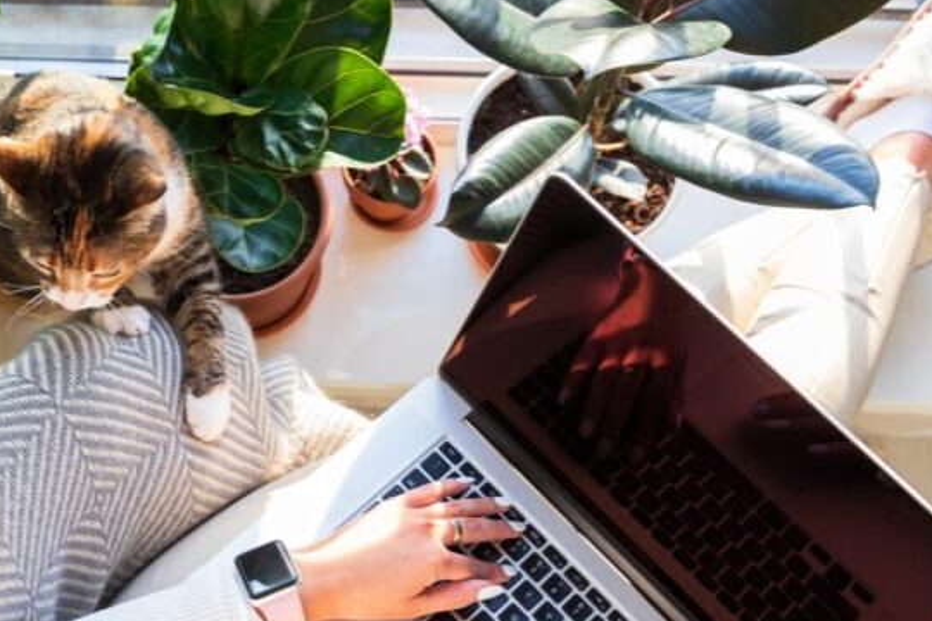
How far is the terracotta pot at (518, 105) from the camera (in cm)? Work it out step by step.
Endpoints: (477, 90), (664, 213)
True span ~ 23.7 cm
Span in the image = sqrt((664 - 477)**2 + (213 - 90)**2) = 224 px
Focal length ~ 1260 px
Distance from the camera = focal length * true span / span in the image = 1260 * 23.7 / 224 = 133.3 cm
